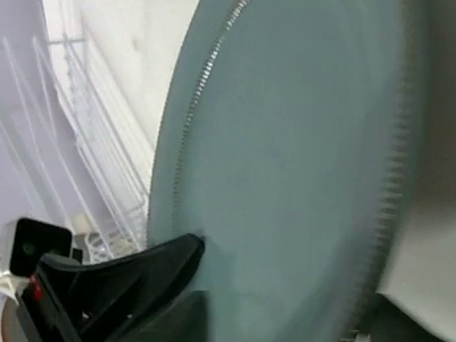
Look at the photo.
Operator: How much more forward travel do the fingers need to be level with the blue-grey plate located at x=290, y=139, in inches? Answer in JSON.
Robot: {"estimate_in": 3.1}
